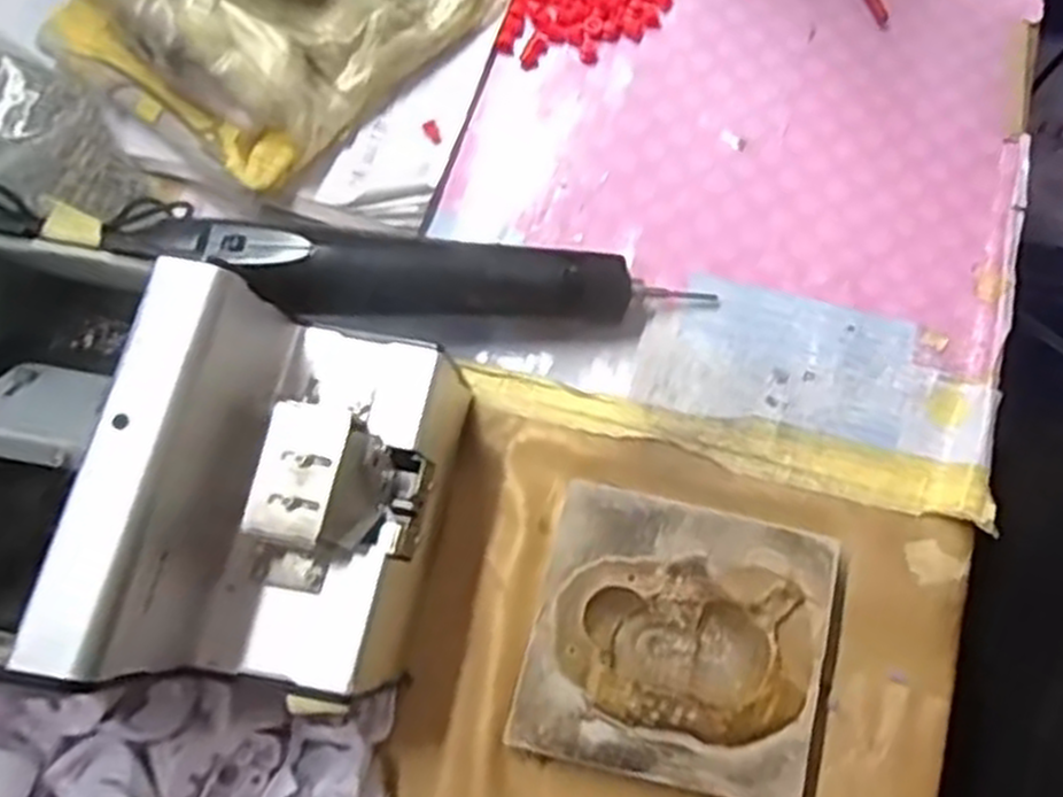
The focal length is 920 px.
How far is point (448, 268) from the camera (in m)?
0.387
